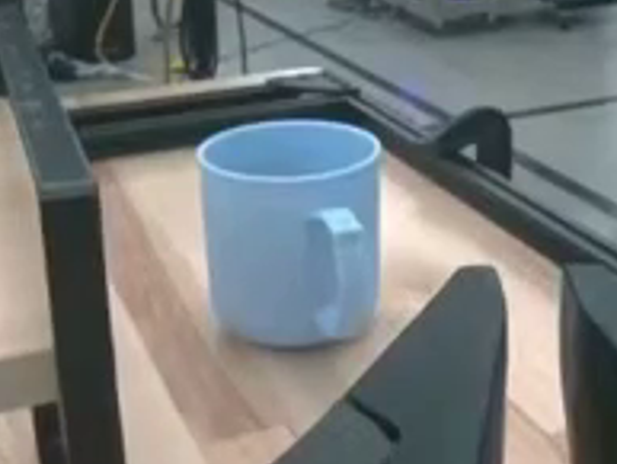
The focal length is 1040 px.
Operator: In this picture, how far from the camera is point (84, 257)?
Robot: Roughly 199 mm.
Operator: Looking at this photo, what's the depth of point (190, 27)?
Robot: It's about 1588 mm away.
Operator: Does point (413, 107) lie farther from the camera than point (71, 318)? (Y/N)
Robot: Y
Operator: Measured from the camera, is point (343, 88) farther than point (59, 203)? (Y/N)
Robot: Y
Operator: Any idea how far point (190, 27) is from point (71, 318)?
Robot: Straight line: 1431 mm.
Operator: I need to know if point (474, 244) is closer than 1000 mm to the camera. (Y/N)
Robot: Y
